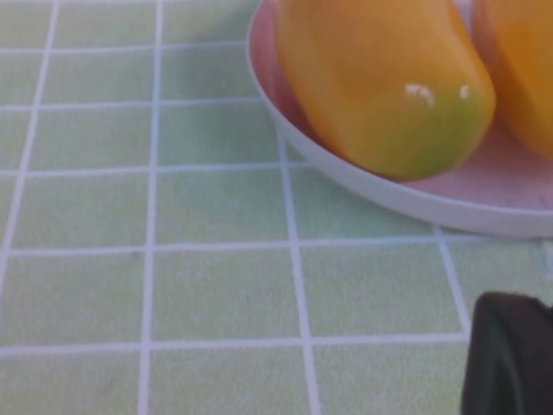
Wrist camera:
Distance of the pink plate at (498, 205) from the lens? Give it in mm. Looks like 303 mm.
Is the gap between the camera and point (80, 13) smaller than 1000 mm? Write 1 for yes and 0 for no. 1
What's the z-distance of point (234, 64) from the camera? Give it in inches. I'd say 14.4 in.
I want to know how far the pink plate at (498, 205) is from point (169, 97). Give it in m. ~0.133 m
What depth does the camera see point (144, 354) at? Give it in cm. Roughly 26.0 cm.
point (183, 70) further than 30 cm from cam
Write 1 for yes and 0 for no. 1
